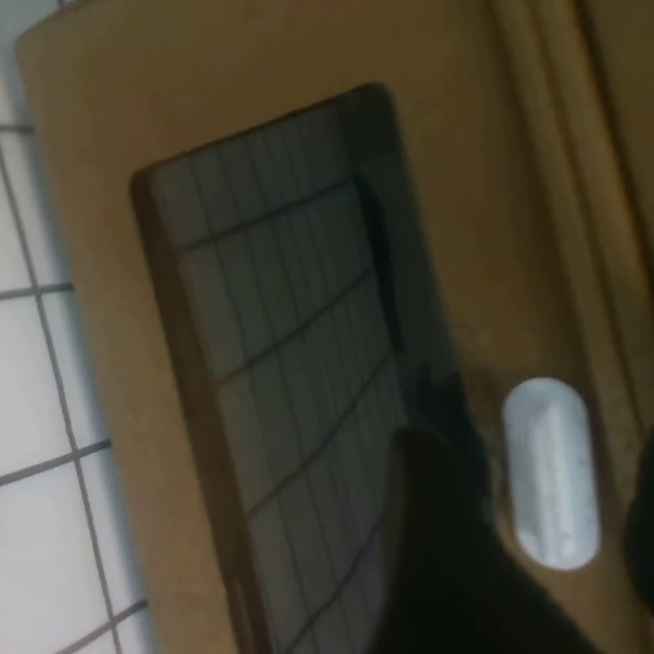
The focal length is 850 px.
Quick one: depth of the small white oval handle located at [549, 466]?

Maybe 17.0 cm.

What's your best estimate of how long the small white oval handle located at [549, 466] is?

Probably 3.9 cm.

